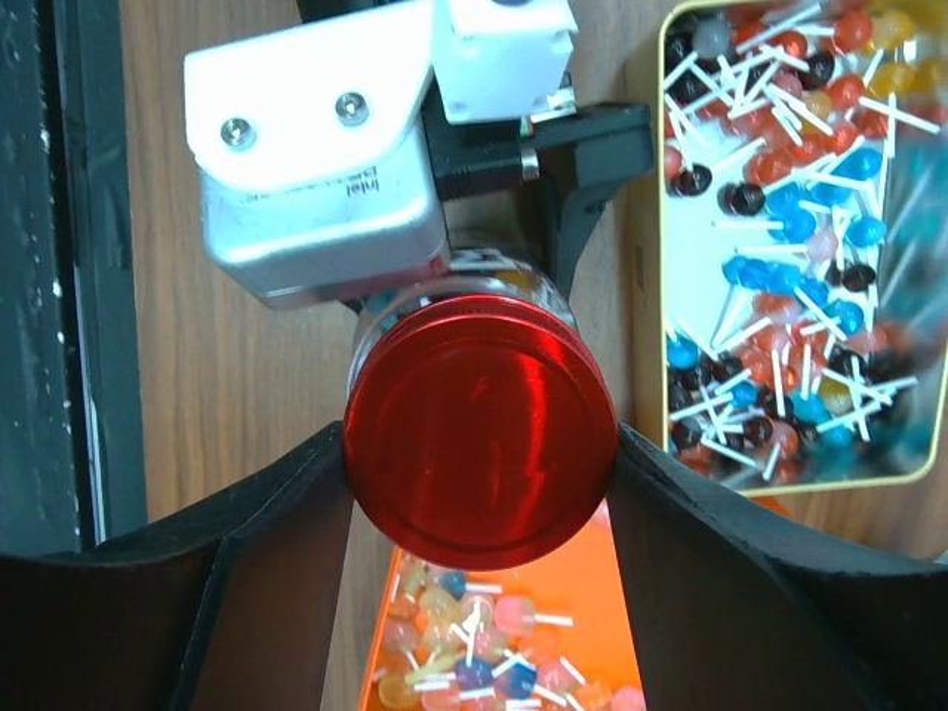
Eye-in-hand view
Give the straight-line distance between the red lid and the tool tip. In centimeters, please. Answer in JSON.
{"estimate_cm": 2.6}
